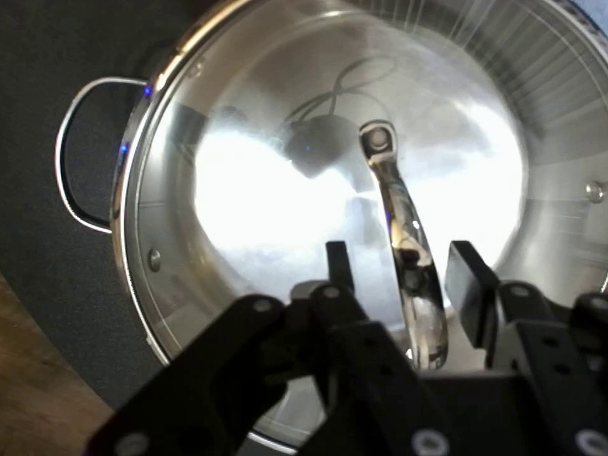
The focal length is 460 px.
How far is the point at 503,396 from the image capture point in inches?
3.53

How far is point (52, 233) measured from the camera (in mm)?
334

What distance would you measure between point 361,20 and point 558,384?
10.06 inches

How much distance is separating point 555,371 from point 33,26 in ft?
1.10

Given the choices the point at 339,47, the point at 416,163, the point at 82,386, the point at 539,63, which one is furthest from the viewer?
the point at 82,386

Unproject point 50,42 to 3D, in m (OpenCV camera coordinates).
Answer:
(-0.158, -0.116, 0.296)

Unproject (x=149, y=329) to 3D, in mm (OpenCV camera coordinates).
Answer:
(-75, 49, 229)

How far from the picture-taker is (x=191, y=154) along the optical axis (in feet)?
1.01

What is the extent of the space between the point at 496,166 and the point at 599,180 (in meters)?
0.08

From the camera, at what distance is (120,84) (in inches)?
11.97

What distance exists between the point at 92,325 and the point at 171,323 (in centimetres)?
14.1

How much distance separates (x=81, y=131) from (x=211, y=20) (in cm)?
16.9

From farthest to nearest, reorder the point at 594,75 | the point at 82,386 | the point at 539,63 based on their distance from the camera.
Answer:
the point at 82,386, the point at 539,63, the point at 594,75

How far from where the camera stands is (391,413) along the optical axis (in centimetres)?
7.5

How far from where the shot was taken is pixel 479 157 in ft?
1.03

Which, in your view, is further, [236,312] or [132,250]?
[132,250]

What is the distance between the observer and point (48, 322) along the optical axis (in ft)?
1.17

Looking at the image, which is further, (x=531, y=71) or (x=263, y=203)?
(x=263, y=203)

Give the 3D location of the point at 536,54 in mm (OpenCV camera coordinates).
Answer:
(122, -91, 240)

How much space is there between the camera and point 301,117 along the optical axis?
1.009ft

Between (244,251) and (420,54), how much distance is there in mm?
177

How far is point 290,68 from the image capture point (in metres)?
0.29

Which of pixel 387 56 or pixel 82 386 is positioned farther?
pixel 82 386
